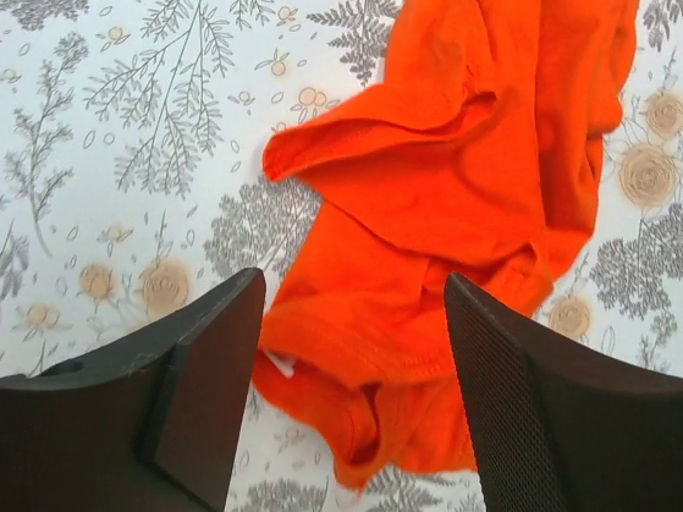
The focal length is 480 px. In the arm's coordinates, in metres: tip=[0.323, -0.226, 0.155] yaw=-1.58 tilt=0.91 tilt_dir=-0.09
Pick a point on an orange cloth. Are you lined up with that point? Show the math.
Orange cloth: pixel (460, 166)
Going straight down, the gripper lands at: (330, 261)
Gap right in the image ≈ 0.073 m
Gap up in the image ≈ 0.054 m
Image right, in the arm's axes = (cos(yaw), sin(yaw)) = (cos(-1.58), sin(-1.58)) = (-0.009, -1.000)
Image up, in the arm's axes = (-sin(yaw), cos(yaw)) = (1.000, -0.009)
Move = gap right · image right + gap up · image up = 0.073 · (-0.009, -1.000) + 0.054 · (1.000, -0.009) = (0.053, -0.073) m
Goal = tip + move = (0.323, -0.226) + (0.053, -0.073) = (0.376, -0.299) m
Distance to move = √(0.053² + (-0.073)²) = 0.090 m
Lined up (within 0.02 m)? 0.090 ≥ 0.02, so no
